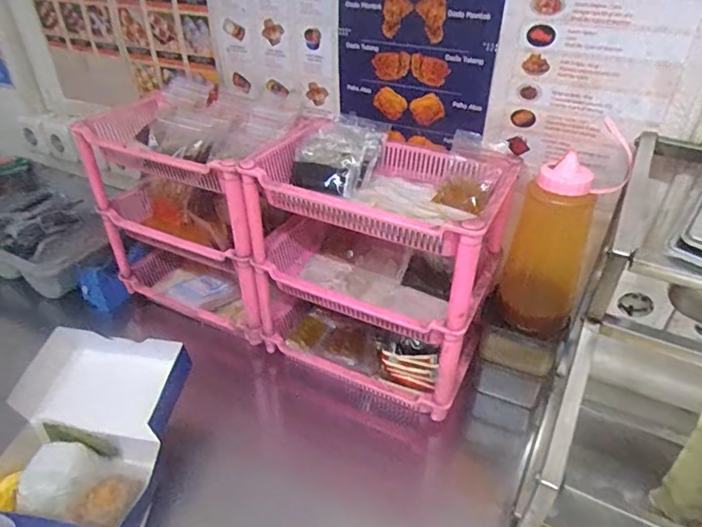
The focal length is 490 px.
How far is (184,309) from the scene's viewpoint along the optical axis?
32.85 inches

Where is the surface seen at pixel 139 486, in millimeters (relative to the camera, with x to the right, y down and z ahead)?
(-249, 262, 576)

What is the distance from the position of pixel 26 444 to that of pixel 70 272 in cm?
32.2

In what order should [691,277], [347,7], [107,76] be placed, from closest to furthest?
[691,277]
[347,7]
[107,76]

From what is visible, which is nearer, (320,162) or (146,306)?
(320,162)

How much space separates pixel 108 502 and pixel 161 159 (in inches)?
17.12

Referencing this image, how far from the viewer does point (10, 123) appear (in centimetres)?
106.0

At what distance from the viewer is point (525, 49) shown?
1.790 ft

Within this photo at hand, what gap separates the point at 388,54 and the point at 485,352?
0.42 m

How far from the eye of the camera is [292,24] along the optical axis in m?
0.67

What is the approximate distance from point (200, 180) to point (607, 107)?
50.9cm

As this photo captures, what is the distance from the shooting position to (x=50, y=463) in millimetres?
592

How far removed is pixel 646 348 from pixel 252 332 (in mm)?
582

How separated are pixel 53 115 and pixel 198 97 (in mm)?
440

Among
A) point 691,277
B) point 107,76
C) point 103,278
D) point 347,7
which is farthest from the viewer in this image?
point 107,76

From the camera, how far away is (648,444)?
0.66 m

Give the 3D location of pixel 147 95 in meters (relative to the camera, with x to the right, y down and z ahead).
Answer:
(-0.378, -0.313, 0.910)

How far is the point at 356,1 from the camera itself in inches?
24.02

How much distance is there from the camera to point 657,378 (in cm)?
69.1

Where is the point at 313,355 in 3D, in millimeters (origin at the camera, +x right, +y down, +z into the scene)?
(-55, 135, 718)

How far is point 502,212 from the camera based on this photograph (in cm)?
63.0

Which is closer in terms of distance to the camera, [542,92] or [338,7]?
[542,92]

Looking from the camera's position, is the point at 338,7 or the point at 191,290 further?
the point at 191,290
